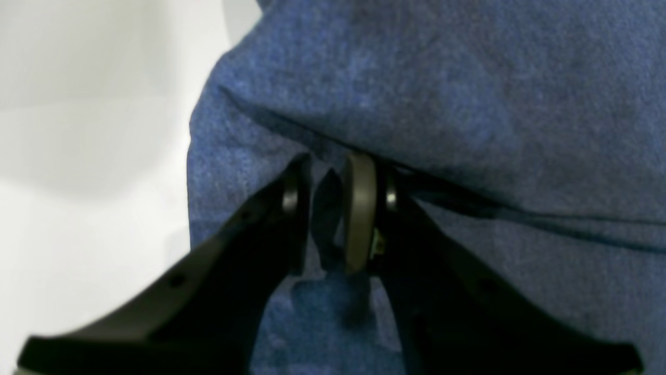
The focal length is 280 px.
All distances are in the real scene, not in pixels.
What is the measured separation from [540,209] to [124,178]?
0.552 ft

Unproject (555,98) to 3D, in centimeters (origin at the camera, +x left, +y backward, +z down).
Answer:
(-8.7, -11.2, -3.7)

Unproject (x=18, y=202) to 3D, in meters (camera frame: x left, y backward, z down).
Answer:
(0.125, -0.108, 0.005)

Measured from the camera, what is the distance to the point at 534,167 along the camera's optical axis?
11.3 centimetres

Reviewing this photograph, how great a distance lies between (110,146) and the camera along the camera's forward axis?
0.354 ft

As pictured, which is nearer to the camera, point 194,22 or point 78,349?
point 78,349

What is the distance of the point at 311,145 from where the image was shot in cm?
10.7

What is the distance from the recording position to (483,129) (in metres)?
0.104

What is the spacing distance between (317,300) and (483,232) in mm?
75

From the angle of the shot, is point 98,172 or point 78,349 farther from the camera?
point 98,172

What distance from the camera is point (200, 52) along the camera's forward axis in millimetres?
109

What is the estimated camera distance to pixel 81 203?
10.9 centimetres

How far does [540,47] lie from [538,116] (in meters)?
0.026

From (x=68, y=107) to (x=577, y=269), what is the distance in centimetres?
22.0

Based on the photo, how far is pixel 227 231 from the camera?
0.250 feet

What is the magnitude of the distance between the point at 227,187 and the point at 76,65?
74mm

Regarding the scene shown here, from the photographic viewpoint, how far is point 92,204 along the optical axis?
109 mm

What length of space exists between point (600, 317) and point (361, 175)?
0.129 metres

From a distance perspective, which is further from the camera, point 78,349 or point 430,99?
point 430,99

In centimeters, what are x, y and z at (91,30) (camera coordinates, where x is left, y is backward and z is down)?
(9.3, -10.4, -6.0)

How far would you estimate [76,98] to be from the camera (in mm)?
106
